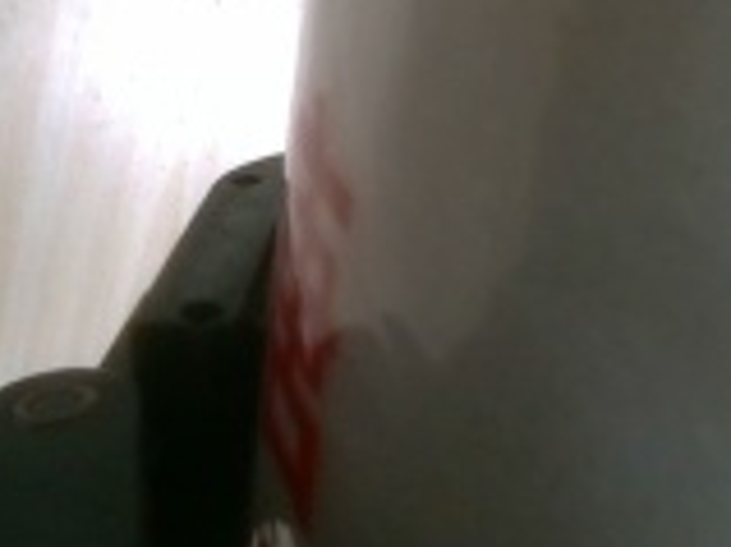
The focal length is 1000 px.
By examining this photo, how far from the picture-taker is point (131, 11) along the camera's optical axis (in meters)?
0.246

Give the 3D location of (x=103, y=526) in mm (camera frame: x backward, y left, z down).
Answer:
(-61, 15, 14)

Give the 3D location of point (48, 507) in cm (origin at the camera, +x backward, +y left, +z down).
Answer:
(-6.2, 1.8, 1.4)

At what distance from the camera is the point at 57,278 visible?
23.8cm

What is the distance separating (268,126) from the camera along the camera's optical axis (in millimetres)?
326

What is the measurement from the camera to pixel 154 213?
0.271 metres

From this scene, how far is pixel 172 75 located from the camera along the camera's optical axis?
0.268 meters

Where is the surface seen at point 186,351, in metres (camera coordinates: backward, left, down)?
(-0.076, 0.013, 0.006)

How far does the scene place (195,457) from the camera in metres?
0.077

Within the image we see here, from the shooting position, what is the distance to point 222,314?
0.079 meters

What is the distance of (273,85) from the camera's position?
0.323 metres

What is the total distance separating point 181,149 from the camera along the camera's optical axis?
0.279 metres
